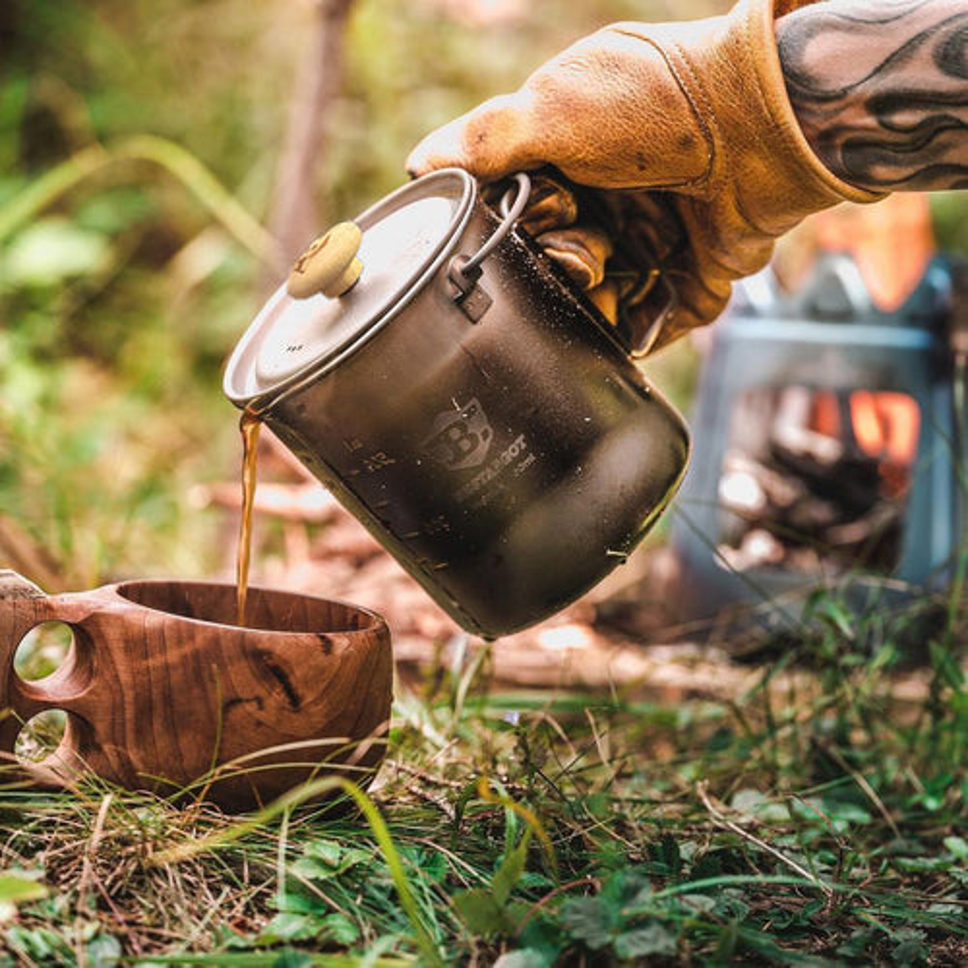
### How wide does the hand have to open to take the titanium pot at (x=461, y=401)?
Something like 9.3 centimeters.

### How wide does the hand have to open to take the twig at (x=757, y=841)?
Something like 0.2 centimeters.

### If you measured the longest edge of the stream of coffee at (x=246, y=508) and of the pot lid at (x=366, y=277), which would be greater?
That would be the pot lid.

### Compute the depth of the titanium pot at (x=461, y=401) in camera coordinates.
50.5 centimeters, roughly.

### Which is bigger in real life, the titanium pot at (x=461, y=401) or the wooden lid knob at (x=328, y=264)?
The titanium pot.

